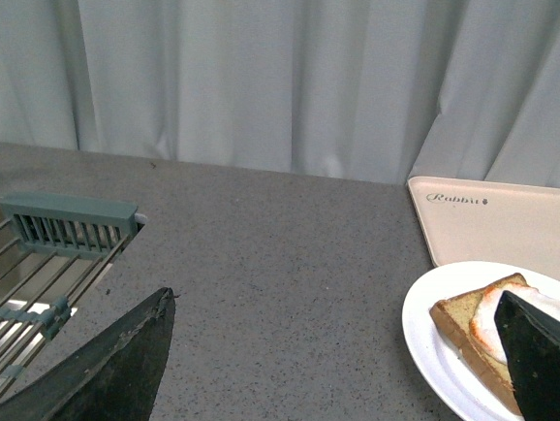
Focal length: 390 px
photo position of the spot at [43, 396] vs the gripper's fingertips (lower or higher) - lower
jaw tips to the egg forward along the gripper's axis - 184 millimetres
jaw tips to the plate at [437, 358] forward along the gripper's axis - 163 millimetres
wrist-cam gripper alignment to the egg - 163 millimetres to the right and 183 millimetres down
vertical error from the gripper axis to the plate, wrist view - 201 millimetres down
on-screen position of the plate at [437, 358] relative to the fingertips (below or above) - below
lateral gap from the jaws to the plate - 118 millimetres to the right
